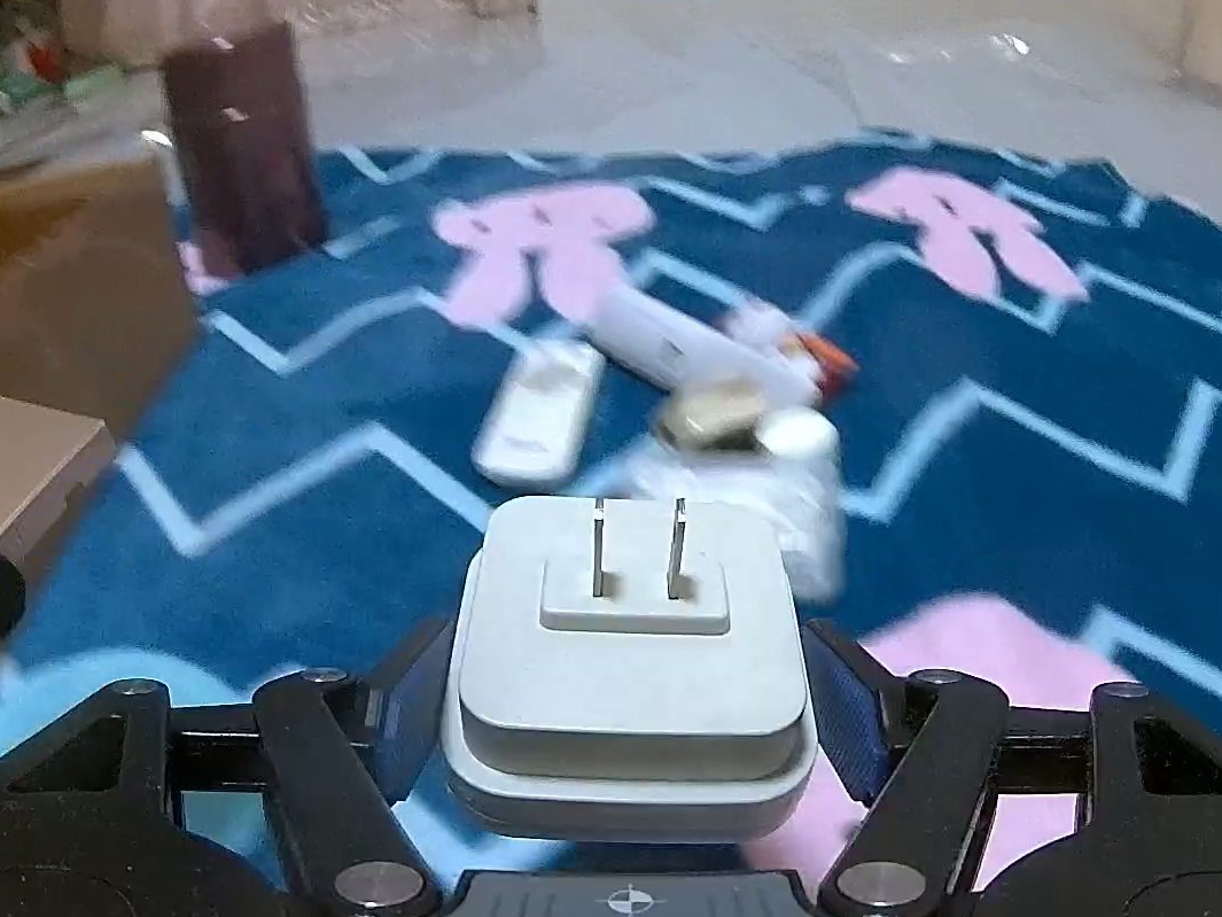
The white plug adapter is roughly 0.049 metres across.
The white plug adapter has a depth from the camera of 0.113 metres.
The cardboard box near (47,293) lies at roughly 0.345 metres from the camera.
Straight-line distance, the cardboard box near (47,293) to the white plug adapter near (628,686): 0.380 metres.
